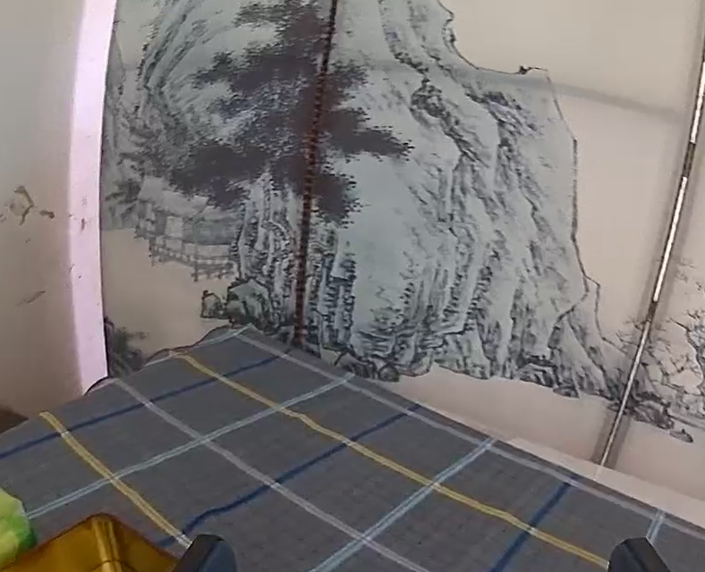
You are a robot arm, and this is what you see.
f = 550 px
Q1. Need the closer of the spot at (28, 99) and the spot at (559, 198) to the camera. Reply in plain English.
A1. Of the two, the spot at (28, 99) and the spot at (559, 198), the one nearest the camera is the spot at (559, 198).

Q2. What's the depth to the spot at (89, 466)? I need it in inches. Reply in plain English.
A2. The spot at (89, 466) appears at a camera distance of 18.2 inches.

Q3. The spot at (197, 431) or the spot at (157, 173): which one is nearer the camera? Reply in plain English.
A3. Comparing the spot at (197, 431) with the spot at (157, 173), the nearer to the camera is the spot at (197, 431).

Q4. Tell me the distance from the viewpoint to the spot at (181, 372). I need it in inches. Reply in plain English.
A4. The distance from the camera to the spot at (181, 372) is 26.5 inches.

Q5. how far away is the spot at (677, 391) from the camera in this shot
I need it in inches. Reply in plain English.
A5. From the viewpoint of this photo, the spot at (677, 391) is 24.1 inches away.

